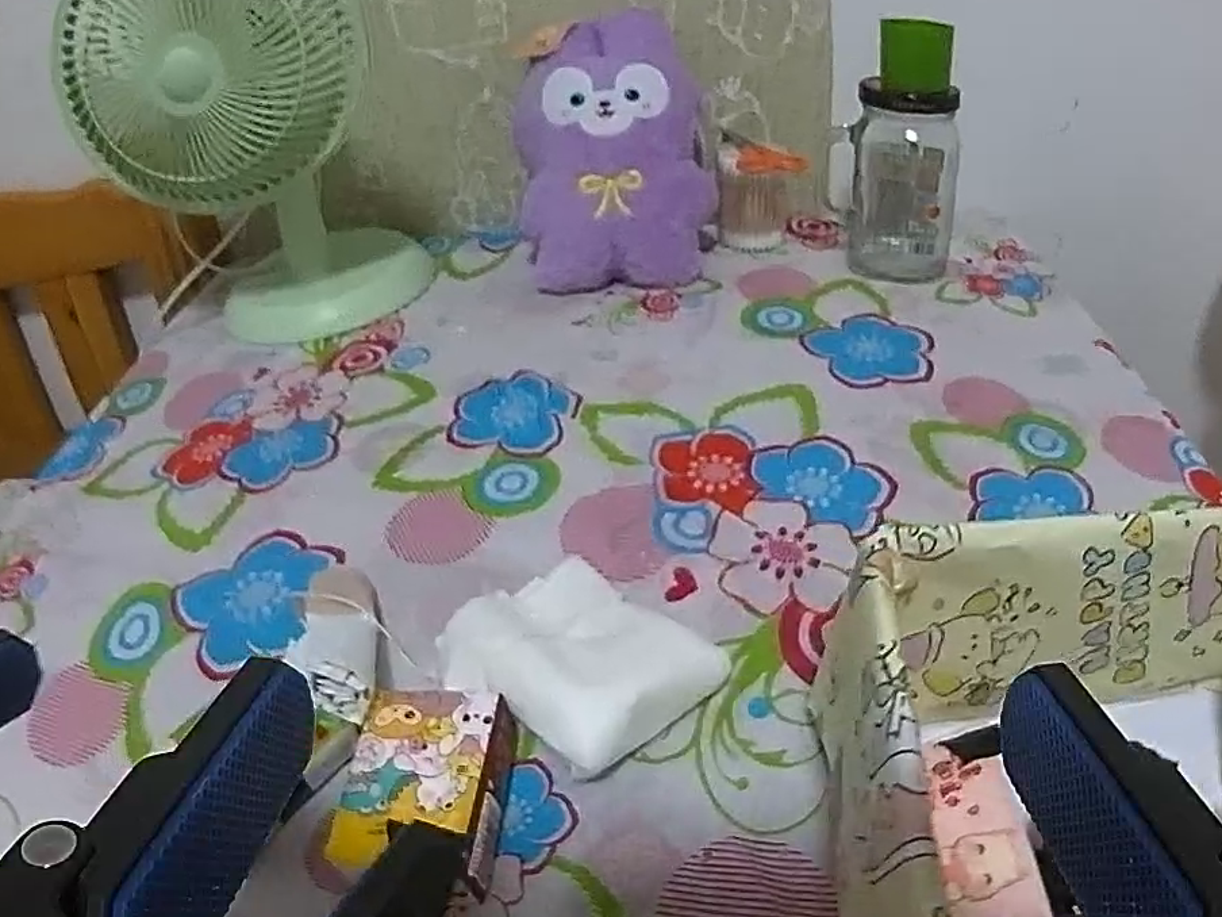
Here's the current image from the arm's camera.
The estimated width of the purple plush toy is 12.3cm.
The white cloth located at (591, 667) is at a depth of 27.9cm.
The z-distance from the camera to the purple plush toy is 55.3cm.
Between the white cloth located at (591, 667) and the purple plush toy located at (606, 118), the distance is 40.7cm.
